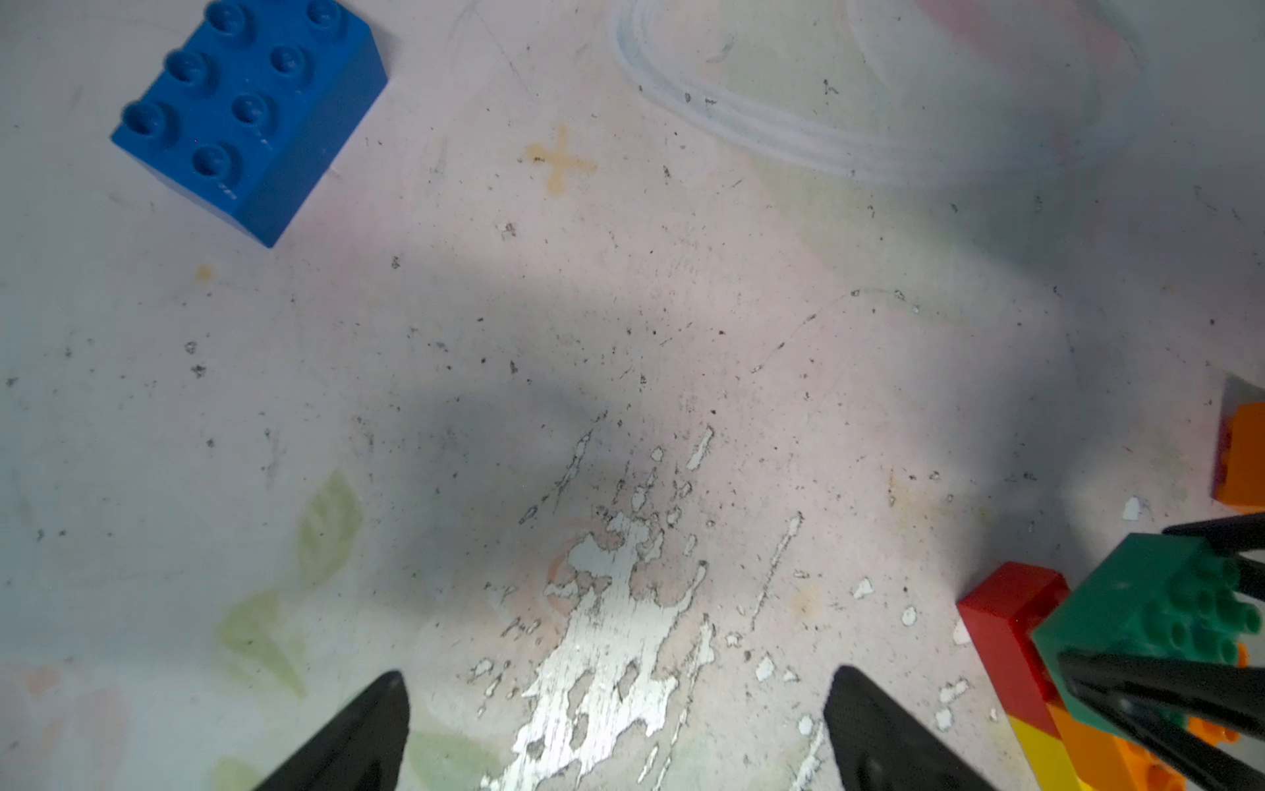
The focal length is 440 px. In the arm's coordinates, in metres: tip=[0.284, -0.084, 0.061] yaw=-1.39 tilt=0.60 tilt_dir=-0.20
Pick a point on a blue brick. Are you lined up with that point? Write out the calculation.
Blue brick: at (246, 109)
Going straight down, the gripper lands at: (579, 599)
Offset right in the image ≈ -0.093 m
Offset up in the image ≈ 0.131 m
Image right, in the arm's axes = (cos(yaw), sin(yaw)) = (cos(-1.39), sin(-1.39)) = (0.180, -0.984)
Image up, in the arm's axes = (-sin(yaw), cos(yaw)) = (0.984, 0.180)
Move = offset right · image right + offset up · image up = -0.093 · (0.180, -0.984) + 0.131 · (0.984, 0.180) = (0.112, 0.115) m
Target = tip + move = (0.284, -0.084) + (0.112, 0.115) = (0.396, 0.031) m
Distance to move = √(0.112² + 0.115²) = 0.161 m
Lined up (within 0.02 m)? 0.161 ≥ 0.02, so no
